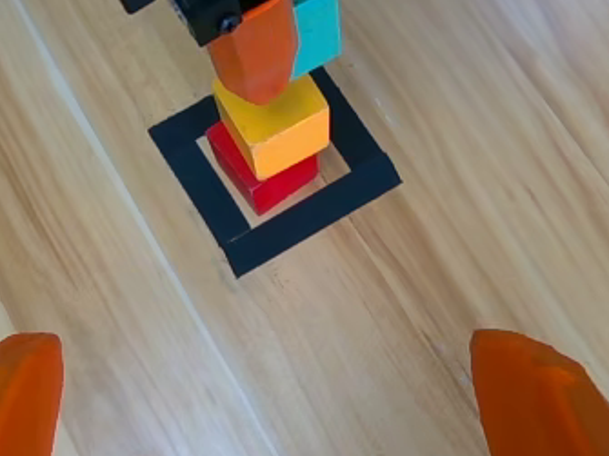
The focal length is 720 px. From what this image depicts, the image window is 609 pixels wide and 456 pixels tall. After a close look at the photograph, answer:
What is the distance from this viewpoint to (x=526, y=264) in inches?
14.83

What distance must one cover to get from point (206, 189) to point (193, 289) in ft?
0.185

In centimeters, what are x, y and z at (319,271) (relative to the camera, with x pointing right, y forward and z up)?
(0.7, 37.9, -2.3)

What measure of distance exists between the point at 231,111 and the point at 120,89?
4.94 inches

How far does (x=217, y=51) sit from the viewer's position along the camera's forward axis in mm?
238

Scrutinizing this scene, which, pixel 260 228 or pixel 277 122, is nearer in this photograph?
pixel 277 122

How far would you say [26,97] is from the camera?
416mm

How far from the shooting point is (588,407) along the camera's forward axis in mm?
112

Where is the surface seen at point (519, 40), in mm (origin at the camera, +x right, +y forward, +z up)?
(116, 414, 101)

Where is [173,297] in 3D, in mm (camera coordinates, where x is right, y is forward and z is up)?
(-70, 377, -37)

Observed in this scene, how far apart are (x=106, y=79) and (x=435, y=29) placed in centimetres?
18.8

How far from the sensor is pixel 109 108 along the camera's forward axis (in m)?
0.412

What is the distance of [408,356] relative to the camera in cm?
36.4

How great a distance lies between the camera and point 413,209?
1.270ft

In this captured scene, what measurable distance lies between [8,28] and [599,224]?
0.353 meters

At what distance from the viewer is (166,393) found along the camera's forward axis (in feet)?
1.188

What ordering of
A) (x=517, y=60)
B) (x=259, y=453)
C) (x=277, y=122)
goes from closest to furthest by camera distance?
1. (x=277, y=122)
2. (x=259, y=453)
3. (x=517, y=60)

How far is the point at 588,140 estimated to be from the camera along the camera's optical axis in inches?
15.56

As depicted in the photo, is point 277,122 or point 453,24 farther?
point 453,24

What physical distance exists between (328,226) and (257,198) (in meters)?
0.041

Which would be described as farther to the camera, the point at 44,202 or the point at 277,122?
the point at 44,202

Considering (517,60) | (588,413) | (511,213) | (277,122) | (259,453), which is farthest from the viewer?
(517,60)

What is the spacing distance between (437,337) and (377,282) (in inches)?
1.63
